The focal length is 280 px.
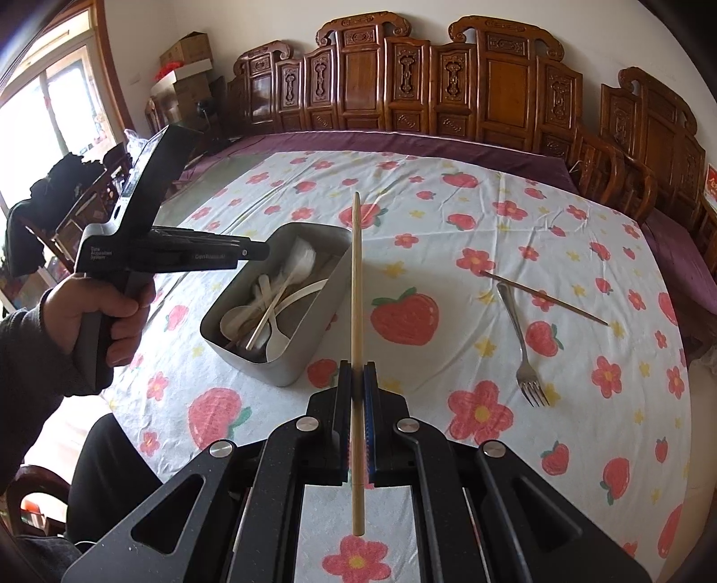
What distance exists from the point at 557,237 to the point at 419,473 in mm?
487

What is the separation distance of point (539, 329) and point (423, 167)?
46.2 cm

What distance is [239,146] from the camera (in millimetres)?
1366

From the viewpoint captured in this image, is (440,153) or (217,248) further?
(440,153)

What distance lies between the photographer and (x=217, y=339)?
0.293 metres

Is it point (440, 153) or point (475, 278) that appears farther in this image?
point (440, 153)

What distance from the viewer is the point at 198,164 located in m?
1.283

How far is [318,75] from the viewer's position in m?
1.117

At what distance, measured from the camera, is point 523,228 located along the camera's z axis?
0.404 m

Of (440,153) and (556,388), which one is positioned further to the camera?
(440,153)

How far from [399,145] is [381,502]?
1137mm

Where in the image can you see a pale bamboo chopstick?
(356, 287)

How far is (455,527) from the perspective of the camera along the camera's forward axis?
1.63 inches

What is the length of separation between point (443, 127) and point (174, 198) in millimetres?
1146

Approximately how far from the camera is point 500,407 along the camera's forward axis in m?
0.234

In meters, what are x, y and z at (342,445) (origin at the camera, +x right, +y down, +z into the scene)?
(-0.005, 0.045, 0.079)

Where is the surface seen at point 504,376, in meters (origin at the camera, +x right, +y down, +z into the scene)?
(0.155, 0.078, 0.254)

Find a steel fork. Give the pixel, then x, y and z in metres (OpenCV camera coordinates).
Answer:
(522, 345), at (0.188, 0.049, 0.271)

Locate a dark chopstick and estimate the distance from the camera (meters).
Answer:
(545, 297), 0.306 meters

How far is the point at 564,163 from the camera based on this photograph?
80.3cm
